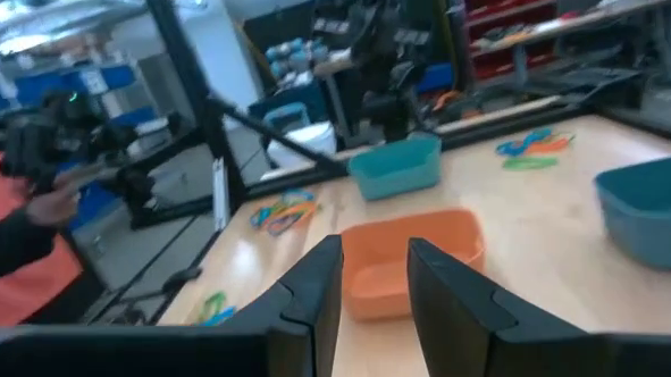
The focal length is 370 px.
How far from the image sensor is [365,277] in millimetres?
424

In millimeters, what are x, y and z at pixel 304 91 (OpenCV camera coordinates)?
(-246, -788, 3001)

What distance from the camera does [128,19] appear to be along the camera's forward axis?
3599 millimetres

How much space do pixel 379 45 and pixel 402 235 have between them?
12.13 inches

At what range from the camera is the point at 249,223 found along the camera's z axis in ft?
2.282

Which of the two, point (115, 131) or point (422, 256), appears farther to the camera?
point (115, 131)

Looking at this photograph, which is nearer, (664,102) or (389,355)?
(389,355)

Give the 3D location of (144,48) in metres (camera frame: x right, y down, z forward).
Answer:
(-1.905, -1.403, 3.702)

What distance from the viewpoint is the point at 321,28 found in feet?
1.848

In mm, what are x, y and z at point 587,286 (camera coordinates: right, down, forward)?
(222, 86, 317)

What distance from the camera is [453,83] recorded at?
3.670 metres

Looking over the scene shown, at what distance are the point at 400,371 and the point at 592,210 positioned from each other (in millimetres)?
295

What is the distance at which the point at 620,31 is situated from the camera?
3261mm

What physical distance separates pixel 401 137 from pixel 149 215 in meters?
0.586

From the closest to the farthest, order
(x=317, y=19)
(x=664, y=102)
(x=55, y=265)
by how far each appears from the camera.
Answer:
(x=317, y=19), (x=55, y=265), (x=664, y=102)

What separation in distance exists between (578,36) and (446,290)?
429.2 centimetres

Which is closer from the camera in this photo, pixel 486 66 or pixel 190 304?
pixel 190 304

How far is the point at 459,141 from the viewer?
72.9cm

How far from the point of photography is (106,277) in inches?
114.37

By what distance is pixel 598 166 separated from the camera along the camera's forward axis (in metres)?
0.499

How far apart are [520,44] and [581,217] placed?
354.2 cm

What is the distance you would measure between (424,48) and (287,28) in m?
3.507

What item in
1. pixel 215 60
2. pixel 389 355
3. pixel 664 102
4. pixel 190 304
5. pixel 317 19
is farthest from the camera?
pixel 215 60
